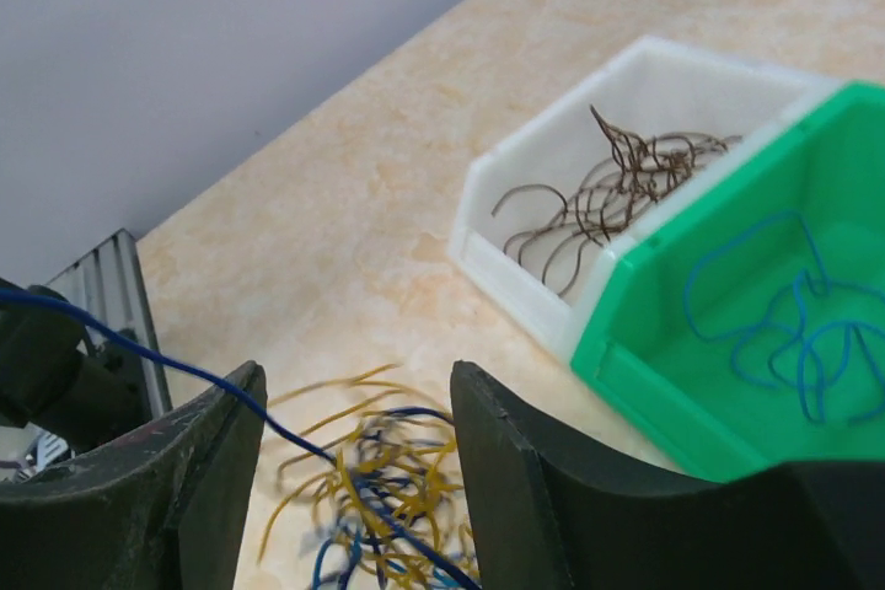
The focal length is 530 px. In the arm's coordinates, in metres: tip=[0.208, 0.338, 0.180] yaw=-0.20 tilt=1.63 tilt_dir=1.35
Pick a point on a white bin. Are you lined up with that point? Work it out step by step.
White bin: pixel (669, 86)
Spot straight below the gripper: (504, 556)
Offset right in the picture ~ 0.161 m
Offset up in the picture ~ 0.229 m
Picture right, in the arm's axes = (cos(yaw), sin(yaw)) = (cos(-0.20), sin(-0.20)) = (0.980, -0.199)
Picture up, in the arm's axes = (-sin(yaw), cos(yaw)) = (0.199, 0.980)
Move = offset right * picture right + offset up * picture up = 0.161 * (0.980, -0.199) + 0.229 * (0.199, 0.980) = (0.203, 0.192) m
Target = tip + move = (0.208, 0.338) + (0.203, 0.192) = (0.411, 0.530) m
Distance to move = sqrt(0.203**2 + 0.192**2) = 0.279 m
Lined up (within 0.02 m)? 0.279 >= 0.02, so no
